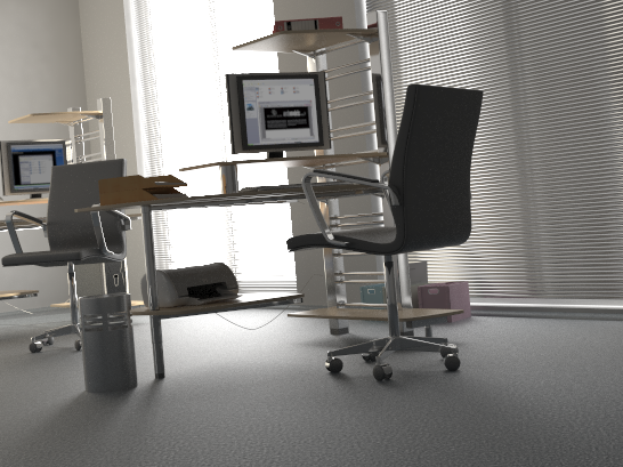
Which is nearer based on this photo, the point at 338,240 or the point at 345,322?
the point at 338,240

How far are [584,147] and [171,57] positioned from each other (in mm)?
3875

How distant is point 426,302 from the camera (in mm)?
5446

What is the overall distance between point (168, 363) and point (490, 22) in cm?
252

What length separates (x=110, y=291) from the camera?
6687 millimetres

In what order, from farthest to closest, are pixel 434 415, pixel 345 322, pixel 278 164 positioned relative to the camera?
pixel 345 322
pixel 278 164
pixel 434 415

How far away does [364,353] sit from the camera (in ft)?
13.7

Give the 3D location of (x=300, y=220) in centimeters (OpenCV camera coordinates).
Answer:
(-7, -8, 674)

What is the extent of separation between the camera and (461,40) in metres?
5.64

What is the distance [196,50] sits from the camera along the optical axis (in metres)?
7.88

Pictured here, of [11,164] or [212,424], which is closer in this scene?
[212,424]

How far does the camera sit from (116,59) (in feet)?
27.9

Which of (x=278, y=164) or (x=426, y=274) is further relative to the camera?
(x=426, y=274)

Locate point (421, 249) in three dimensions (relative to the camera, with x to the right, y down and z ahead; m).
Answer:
(0.41, 0.06, 3.77)

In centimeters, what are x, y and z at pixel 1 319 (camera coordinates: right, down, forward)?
(-250, 69, 806)

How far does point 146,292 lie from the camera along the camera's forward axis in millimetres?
4279

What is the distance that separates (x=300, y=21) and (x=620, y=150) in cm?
165

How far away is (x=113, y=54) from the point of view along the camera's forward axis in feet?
28.0

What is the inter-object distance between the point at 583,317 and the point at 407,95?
1.99 meters

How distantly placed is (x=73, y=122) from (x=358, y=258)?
2479 mm

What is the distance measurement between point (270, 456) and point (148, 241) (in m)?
1.70

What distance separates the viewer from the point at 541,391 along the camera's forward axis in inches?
129

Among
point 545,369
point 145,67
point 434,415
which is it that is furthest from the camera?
point 145,67
